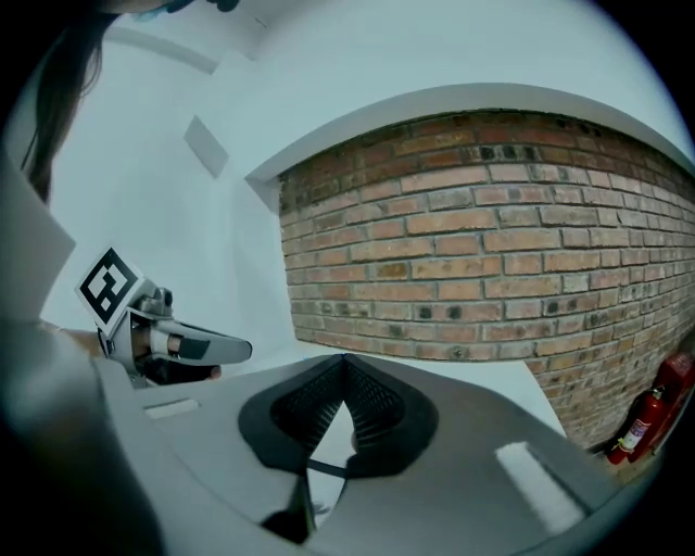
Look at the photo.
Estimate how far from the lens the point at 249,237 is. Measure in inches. 20.3 in
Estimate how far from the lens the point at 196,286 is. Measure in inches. 14.7 in
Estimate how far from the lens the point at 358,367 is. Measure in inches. 3.6 in
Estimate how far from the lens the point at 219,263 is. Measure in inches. 17.1 in
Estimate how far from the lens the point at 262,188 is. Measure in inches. 21.7 in
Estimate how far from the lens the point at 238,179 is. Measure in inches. 18.5 in
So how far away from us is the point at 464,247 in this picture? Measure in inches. 13.9 in
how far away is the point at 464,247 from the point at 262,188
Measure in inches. 27.8 in
